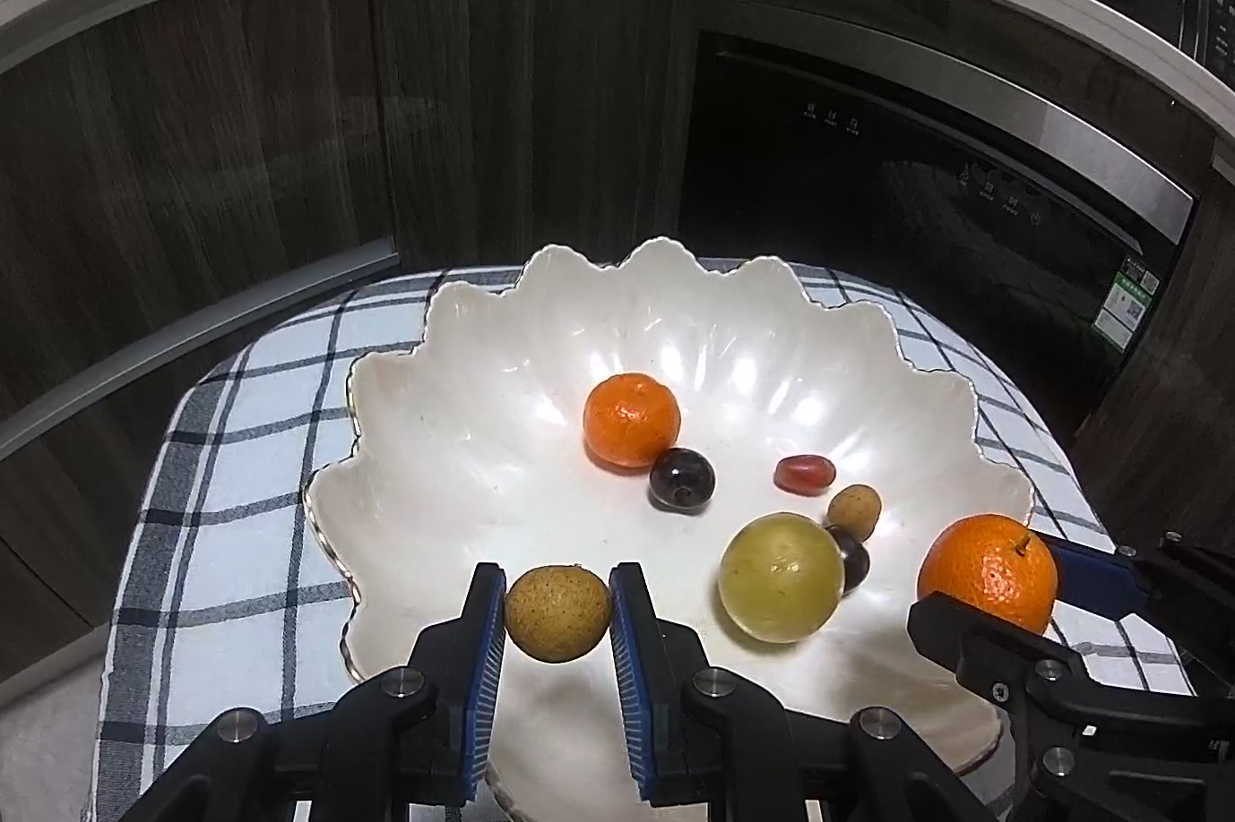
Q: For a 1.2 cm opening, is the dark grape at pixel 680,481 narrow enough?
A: No
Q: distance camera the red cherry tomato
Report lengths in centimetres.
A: Its depth is about 23.7 cm.
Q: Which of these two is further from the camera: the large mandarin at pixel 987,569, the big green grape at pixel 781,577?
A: It would be the big green grape.
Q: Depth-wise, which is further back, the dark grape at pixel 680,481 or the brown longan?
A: Looks like the dark grape.
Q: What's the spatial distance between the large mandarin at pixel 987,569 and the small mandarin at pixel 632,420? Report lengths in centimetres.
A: About 15.6 cm apart.
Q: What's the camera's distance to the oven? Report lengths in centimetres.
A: The camera is 43.2 cm from the oven.
